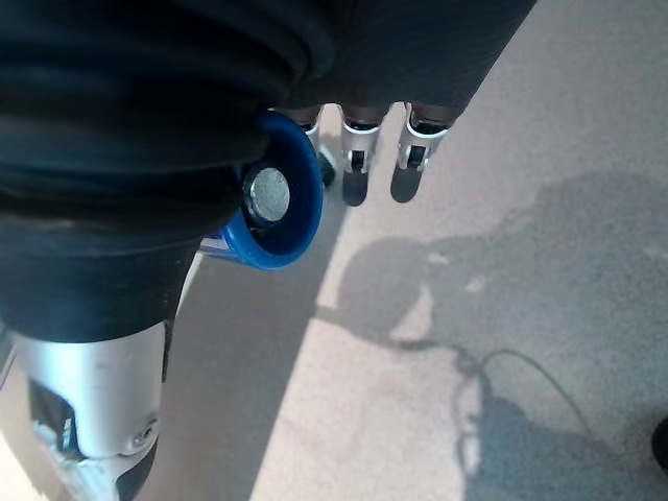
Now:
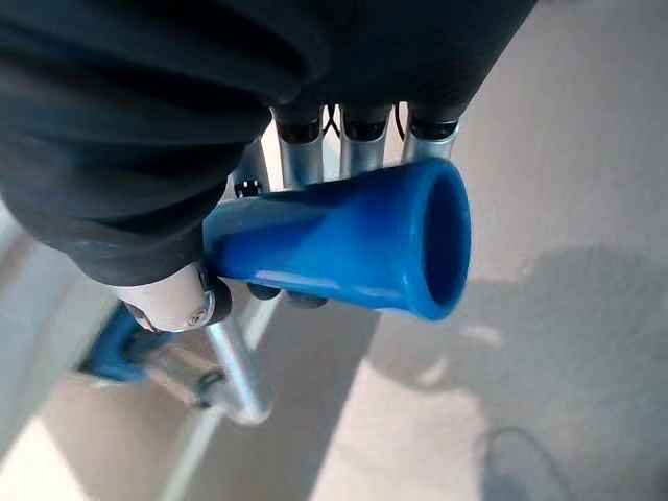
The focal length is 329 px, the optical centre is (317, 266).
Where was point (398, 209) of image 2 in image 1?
moved
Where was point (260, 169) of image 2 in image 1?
moved
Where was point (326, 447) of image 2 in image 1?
[274, 422]
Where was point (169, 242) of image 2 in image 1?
on the gripper
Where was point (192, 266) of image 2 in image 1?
on the gripper
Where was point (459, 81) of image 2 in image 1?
on the gripper
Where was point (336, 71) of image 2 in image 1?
on the gripper
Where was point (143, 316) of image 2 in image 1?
on the gripper
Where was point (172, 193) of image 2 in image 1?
on the gripper
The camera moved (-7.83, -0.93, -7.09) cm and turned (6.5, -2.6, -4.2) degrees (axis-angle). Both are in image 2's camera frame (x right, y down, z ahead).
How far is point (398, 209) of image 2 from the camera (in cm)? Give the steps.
In image 1: it moved, so can't triangulate
Depth by eye: about 8.5 cm
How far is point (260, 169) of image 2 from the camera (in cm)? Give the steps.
In image 1: it moved, so can't triangulate
Depth by eye: about 15.0 cm
